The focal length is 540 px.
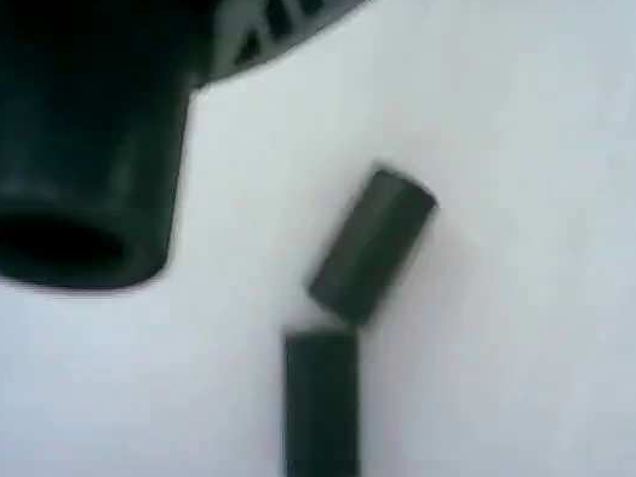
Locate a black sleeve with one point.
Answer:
[72,138]

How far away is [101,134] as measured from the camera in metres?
0.056

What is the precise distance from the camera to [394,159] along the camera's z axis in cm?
28.9

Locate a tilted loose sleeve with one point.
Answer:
(374, 246)

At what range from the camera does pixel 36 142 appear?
5.5 centimetres

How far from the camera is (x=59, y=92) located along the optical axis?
5.6 centimetres

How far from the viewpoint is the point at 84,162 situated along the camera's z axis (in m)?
0.056

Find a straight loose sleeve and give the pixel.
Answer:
(321, 406)
